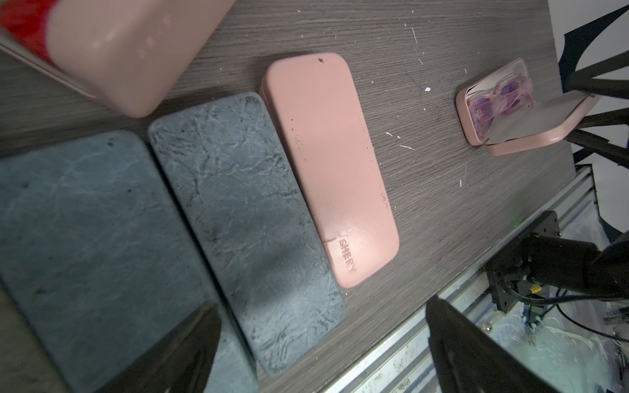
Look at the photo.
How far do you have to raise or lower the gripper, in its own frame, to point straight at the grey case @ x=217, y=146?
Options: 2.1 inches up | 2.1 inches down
2.1 inches up

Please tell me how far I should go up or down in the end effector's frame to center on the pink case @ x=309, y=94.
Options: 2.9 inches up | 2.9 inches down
2.9 inches up

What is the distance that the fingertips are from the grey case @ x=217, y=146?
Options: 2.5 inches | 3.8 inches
3.8 inches

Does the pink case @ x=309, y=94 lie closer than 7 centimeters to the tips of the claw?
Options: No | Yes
No

